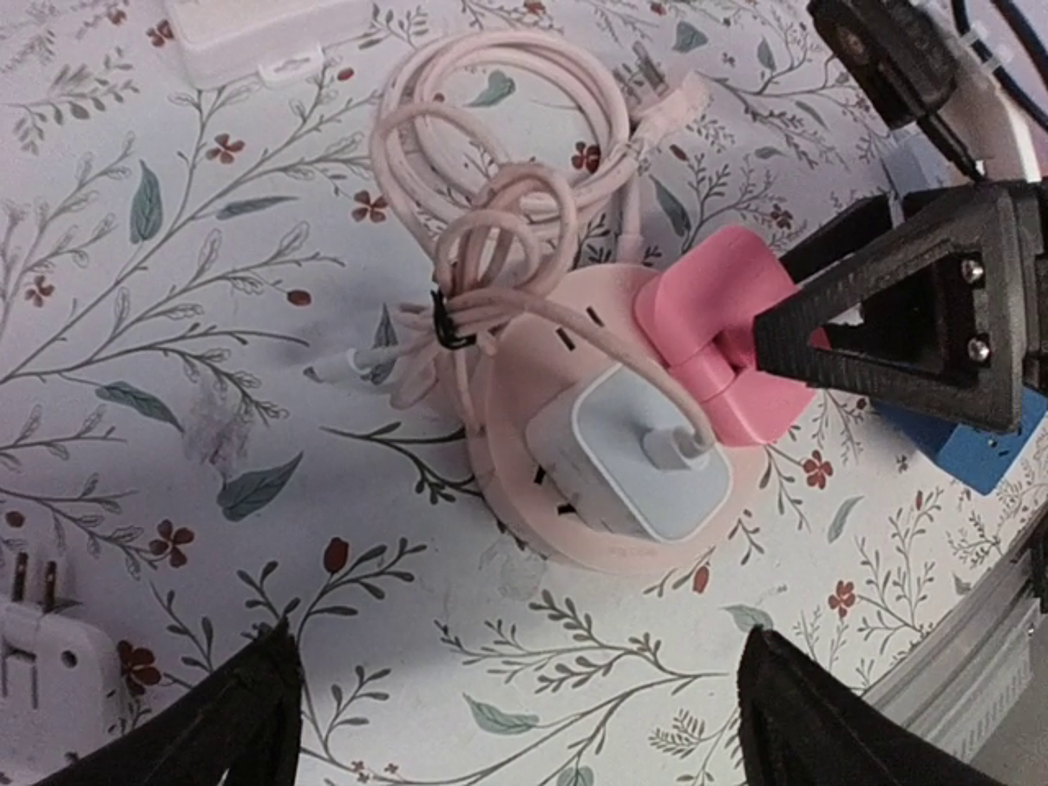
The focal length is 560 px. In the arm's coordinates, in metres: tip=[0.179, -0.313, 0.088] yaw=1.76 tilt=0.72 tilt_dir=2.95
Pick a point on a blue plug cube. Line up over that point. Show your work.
Blue plug cube: at (976, 457)
Going straight down, the gripper lands at: (442, 598)
Offset right in the picture: about 0.220 m
Offset up in the picture: about 0.038 m
Picture right, in the arm's axes = (cos(yaw), sin(yaw)) = (cos(1.76), sin(1.76)) = (-0.188, 0.982)
Picture up, in the arm's axes = (-sin(yaw), cos(yaw)) = (-0.982, -0.188)
Move = offset right * picture right + offset up * picture up = 0.220 * (-0.188, 0.982) + 0.038 * (-0.982, -0.188) = (-0.079, 0.209) m
New position = tip + move = (0.179, -0.313) + (-0.079, 0.209) = (0.100, -0.104) m
Distance to move = sqrt((-0.079)^2 + 0.209^2) = 0.223 m
Lined up to begin with (within 0.02 m)? 0.223 >= 0.02, so no
